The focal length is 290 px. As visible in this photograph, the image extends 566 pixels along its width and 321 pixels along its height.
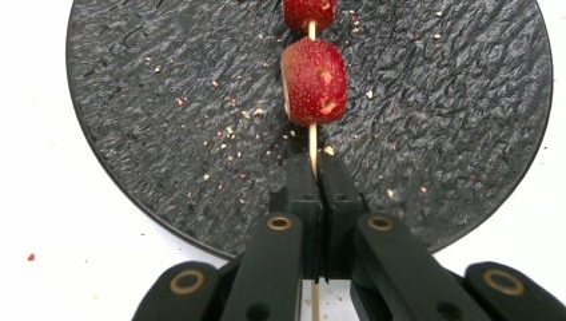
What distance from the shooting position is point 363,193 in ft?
0.380

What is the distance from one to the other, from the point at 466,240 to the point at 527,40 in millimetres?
95

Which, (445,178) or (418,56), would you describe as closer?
(445,178)

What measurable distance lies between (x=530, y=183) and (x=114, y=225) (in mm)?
189

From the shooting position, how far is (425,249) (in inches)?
2.42

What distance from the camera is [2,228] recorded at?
12.0cm

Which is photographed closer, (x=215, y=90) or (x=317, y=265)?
(x=317, y=265)

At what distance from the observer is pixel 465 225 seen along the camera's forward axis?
106 mm

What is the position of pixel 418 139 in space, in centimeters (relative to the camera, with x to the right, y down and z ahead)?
(5.8, -0.9, 12.5)

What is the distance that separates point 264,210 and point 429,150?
74mm

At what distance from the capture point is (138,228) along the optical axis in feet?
0.400

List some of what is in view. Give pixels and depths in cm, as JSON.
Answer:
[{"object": "black plate", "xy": [166, 121], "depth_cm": 11.9}, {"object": "skewer", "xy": [311, 143], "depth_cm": 10.7}]

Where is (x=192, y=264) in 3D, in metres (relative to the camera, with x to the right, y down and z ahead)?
(-0.020, 0.022, 0.063)

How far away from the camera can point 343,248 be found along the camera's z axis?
0.259 feet

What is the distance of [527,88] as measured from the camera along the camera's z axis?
0.411 ft

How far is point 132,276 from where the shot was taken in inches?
4.60

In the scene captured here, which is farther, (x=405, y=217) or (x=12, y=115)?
(x=12, y=115)

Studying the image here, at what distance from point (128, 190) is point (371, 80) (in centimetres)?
11.3
